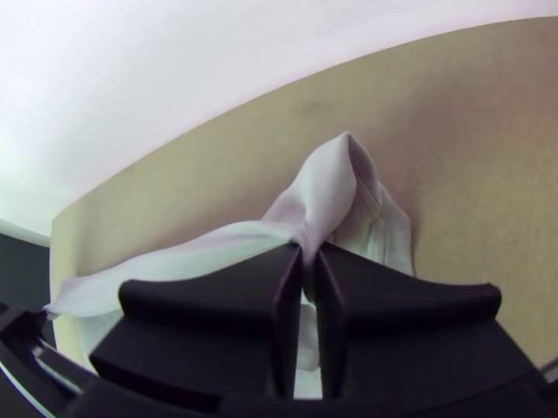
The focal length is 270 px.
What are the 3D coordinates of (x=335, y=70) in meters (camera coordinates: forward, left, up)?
(0.212, -0.049, 0.124)

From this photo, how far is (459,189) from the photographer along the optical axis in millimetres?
146

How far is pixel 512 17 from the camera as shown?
0.415ft

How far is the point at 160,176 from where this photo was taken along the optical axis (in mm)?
308

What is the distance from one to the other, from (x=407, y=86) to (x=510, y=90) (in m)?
0.088

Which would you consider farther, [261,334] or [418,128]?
[418,128]

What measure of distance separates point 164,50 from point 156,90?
0.196ft

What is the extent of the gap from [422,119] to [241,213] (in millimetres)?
166

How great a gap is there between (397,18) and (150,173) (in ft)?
1.106

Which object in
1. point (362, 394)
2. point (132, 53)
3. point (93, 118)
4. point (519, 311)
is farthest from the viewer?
point (93, 118)

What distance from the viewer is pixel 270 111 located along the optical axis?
0.780ft

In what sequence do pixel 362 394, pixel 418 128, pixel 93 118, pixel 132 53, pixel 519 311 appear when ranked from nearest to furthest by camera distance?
pixel 362 394 < pixel 519 311 < pixel 418 128 < pixel 132 53 < pixel 93 118

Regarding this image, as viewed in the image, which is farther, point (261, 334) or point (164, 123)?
point (164, 123)

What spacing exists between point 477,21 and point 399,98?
0.421ft

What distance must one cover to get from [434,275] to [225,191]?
0.188 m

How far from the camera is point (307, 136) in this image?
212mm

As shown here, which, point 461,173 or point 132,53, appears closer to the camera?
point 461,173

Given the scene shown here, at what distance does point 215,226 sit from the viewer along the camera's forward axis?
0.243 m

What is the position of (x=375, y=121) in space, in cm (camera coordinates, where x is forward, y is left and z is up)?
(18.5, -7.3, 6.6)

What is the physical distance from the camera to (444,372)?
0.029m

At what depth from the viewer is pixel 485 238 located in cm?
13.2

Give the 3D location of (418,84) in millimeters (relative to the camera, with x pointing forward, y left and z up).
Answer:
(171, -108, 96)

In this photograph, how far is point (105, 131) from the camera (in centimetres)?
31.1
